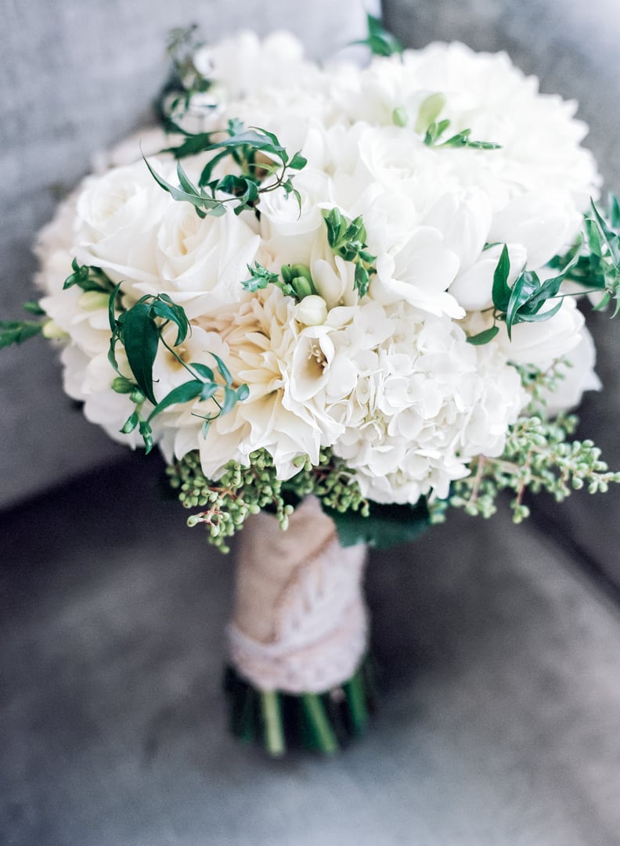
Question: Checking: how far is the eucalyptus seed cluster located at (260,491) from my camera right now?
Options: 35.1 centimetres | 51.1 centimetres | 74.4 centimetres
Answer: 51.1 centimetres

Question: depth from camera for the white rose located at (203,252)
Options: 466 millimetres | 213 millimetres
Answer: 466 millimetres

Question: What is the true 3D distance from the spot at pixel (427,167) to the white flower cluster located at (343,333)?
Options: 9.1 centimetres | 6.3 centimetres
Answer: 9.1 centimetres

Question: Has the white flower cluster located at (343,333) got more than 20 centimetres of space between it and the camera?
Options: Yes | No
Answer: Yes

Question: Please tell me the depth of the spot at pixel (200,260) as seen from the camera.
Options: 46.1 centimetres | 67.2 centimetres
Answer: 46.1 centimetres

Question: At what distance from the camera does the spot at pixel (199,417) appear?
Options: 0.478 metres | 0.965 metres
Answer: 0.478 metres

